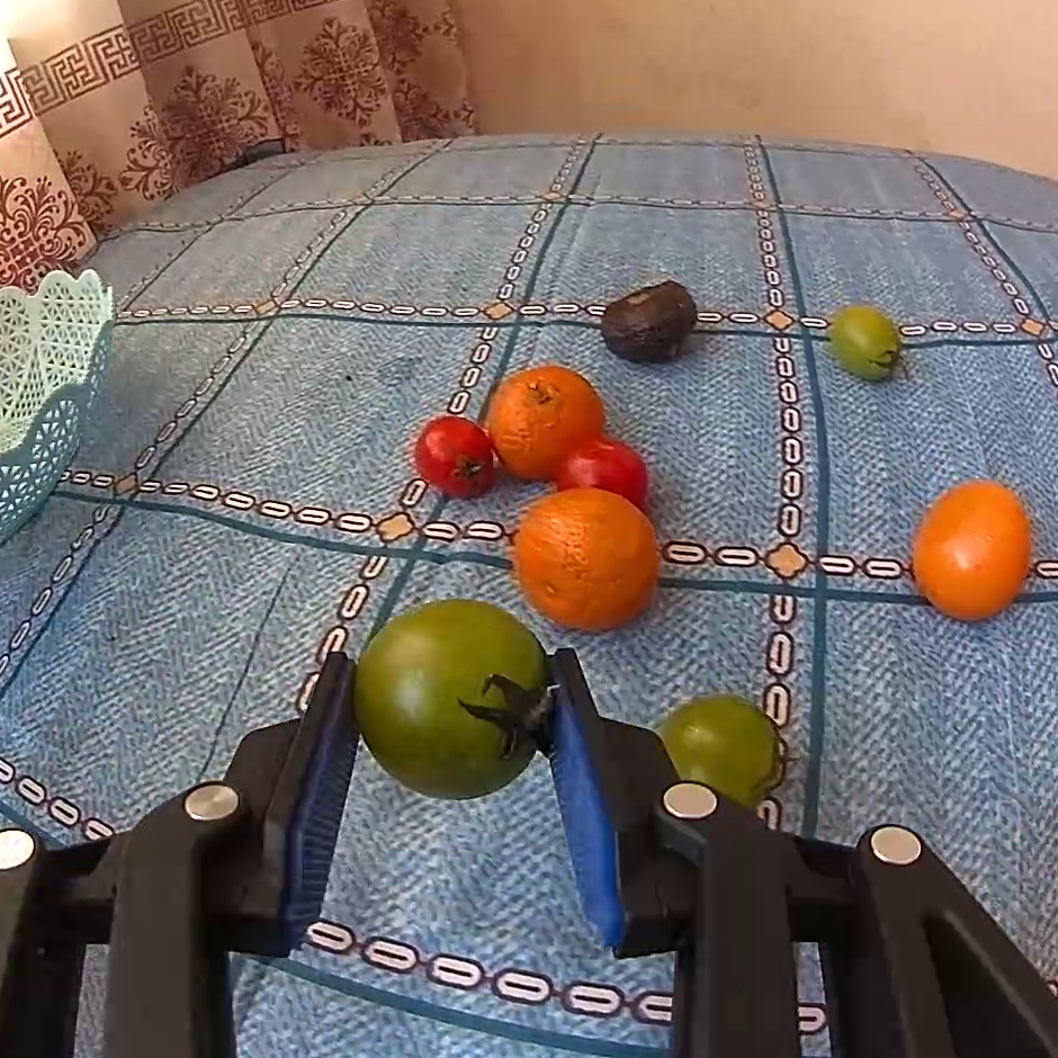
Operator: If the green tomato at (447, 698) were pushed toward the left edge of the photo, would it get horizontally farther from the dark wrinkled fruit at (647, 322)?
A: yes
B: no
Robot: A
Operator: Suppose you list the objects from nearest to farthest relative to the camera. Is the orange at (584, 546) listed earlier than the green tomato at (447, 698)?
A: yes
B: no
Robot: B
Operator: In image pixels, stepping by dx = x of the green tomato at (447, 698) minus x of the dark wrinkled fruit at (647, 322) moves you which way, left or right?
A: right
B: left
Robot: B
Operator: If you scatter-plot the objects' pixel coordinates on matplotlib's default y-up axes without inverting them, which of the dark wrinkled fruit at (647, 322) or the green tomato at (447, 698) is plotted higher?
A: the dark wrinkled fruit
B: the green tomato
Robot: B
